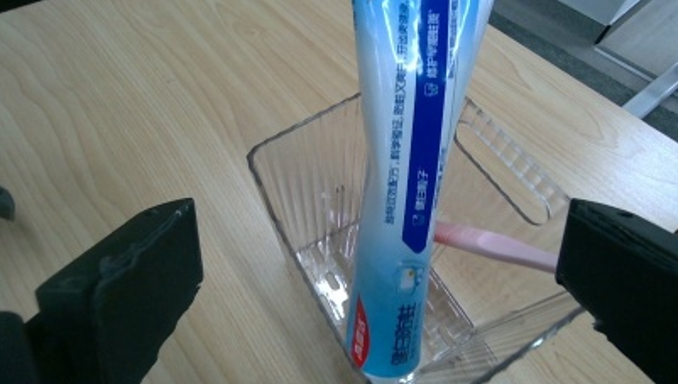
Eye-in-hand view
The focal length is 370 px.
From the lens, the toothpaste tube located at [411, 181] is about 136 mm away.
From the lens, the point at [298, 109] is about 300 mm away.
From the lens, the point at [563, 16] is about 1348 mm away.
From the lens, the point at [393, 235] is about 141 mm away.
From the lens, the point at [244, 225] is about 245 mm away.
